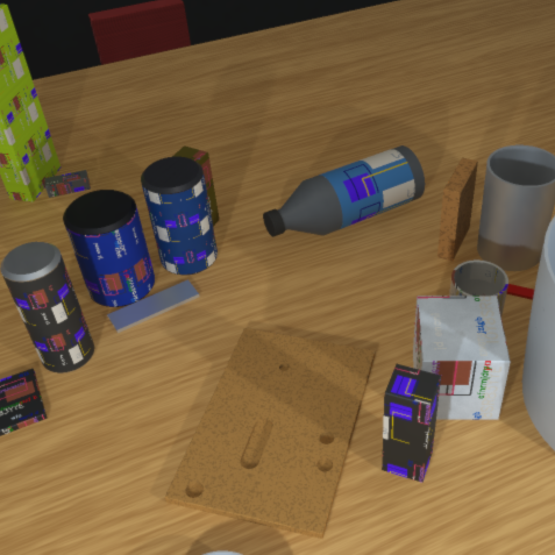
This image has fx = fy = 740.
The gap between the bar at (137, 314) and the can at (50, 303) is 1 inch.
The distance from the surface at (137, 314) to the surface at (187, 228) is 4 inches.
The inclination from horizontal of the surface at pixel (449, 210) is 90 deg.
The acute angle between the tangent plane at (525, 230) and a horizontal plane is 89 deg.
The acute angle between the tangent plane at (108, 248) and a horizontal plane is 90 deg.
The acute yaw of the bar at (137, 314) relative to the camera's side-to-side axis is 30 deg.
